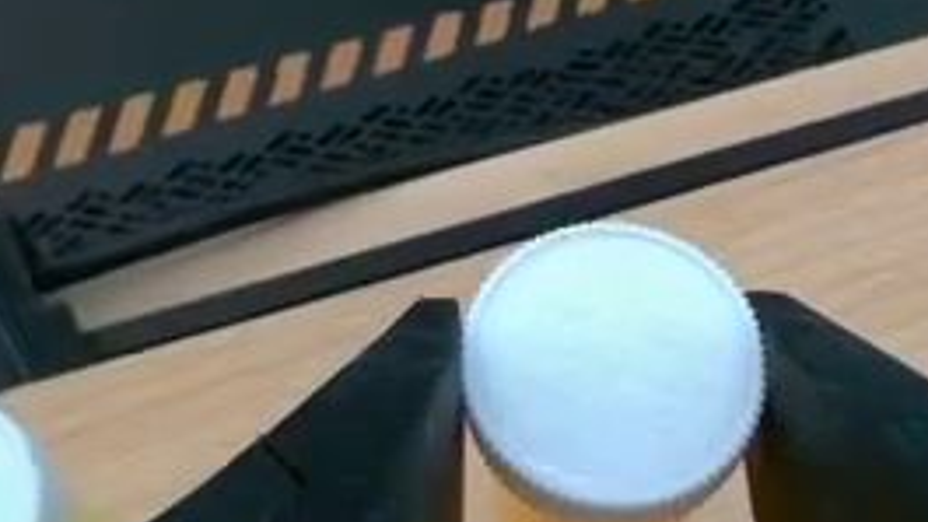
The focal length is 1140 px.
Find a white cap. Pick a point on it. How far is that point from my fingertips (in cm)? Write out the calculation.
Where the fingertips would meet: at (596, 353), depth ≈ 11.0 cm
White cap: at (614, 373), depth ≈ 9.8 cm
Ahead = object depth - fingertip depth = 9.8 - 11.0 = -1.2 cm
Right of the fingertips ≈ 0.0 cm
Down from the fingertips ≈ 0.0 cm
Total distance = √(ahead² + right² + down²) = √((-1.2)² + 0.0² + 0.0²) = 1.2 cm
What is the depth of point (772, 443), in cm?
9.1
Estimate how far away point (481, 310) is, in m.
0.10
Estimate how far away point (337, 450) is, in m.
0.07
